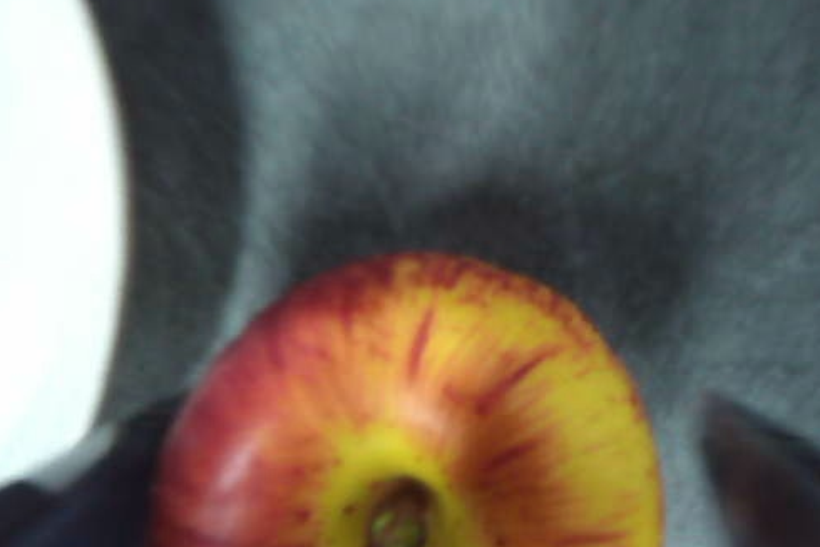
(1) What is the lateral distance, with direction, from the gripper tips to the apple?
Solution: My estimate is 0.4cm left.
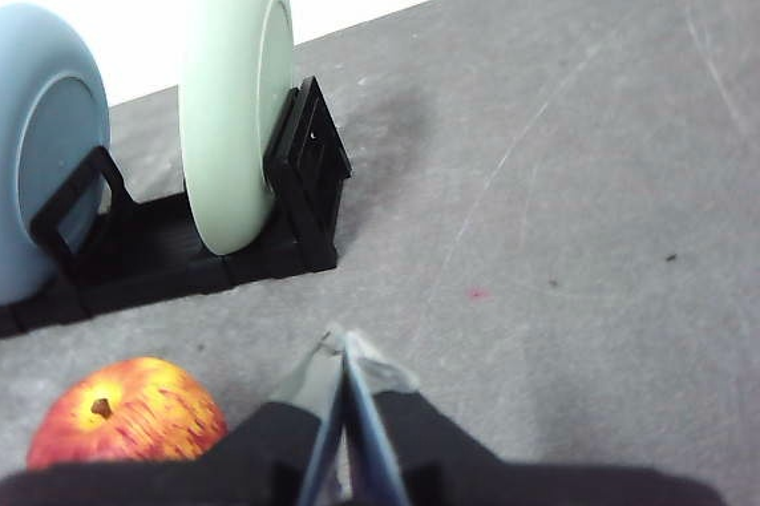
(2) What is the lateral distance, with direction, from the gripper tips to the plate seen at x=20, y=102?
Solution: My estimate is 18.4cm left.
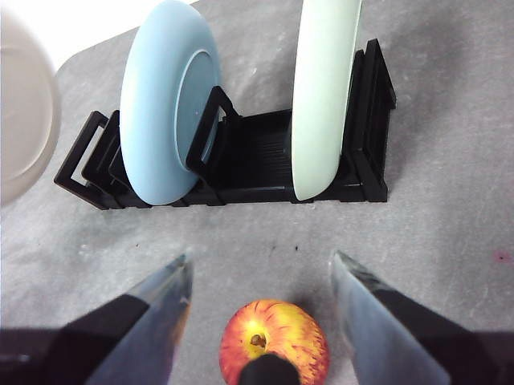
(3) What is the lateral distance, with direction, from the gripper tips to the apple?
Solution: My estimate is 0.3cm right.
